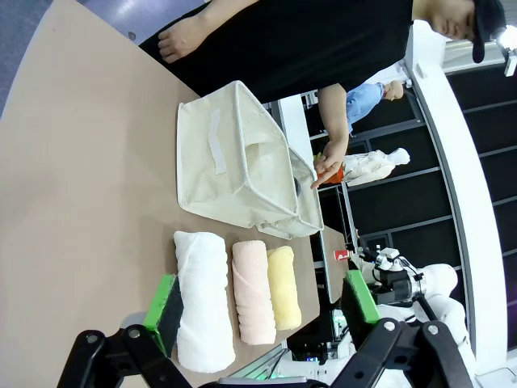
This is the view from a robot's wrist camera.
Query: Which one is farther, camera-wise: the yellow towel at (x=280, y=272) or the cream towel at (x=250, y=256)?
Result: The yellow towel
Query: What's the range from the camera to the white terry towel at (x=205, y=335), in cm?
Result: 36.7 cm
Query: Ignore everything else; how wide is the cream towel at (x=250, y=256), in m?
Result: 0.069 m
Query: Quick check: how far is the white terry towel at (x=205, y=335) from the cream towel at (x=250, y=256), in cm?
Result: 23.0 cm
